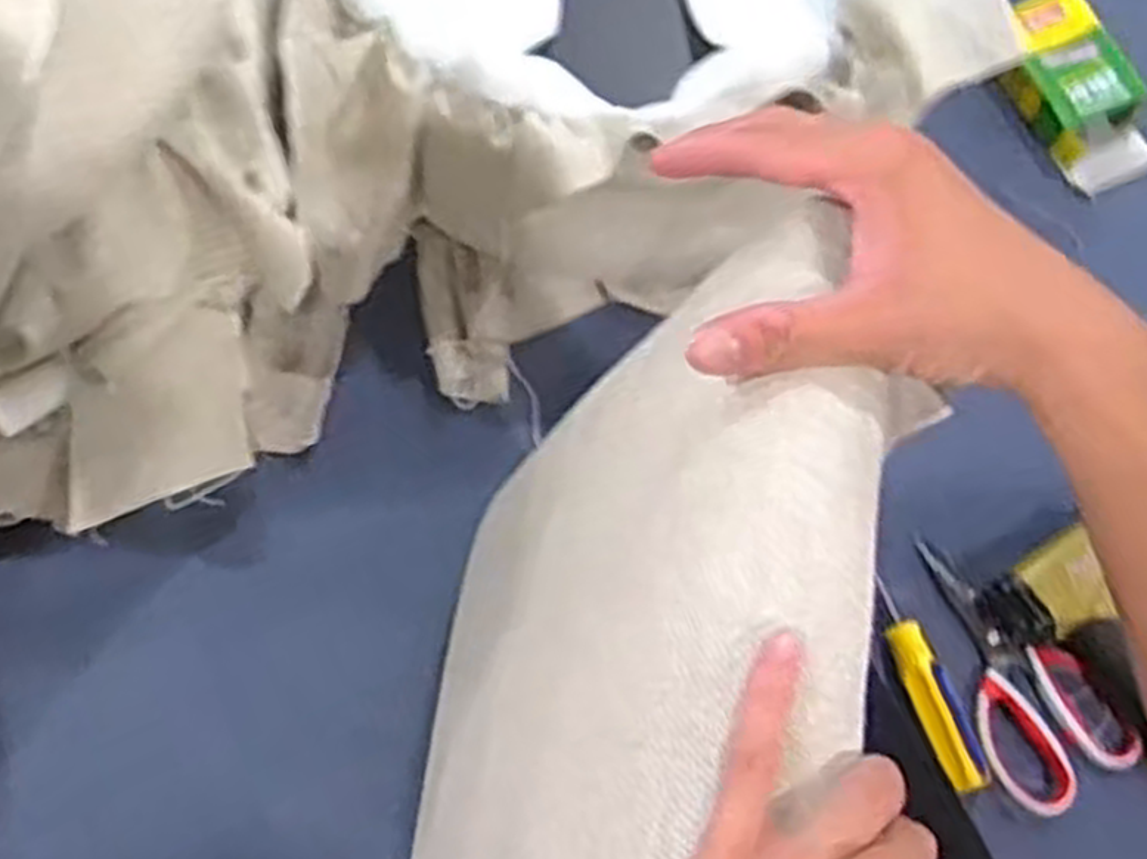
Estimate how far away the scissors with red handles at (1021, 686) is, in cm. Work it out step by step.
Opposite edges: (939, 552), (1022, 808)
True size ~ 18.0 cm
Apparent size = sqrt((1022 - 939)**2 + (808 - 552)**2) = 269 px
Focal length ~ 1170 px
Depth = focal length * true size / apparent size = 1170 * 18.0 / 269 = 78.3 cm
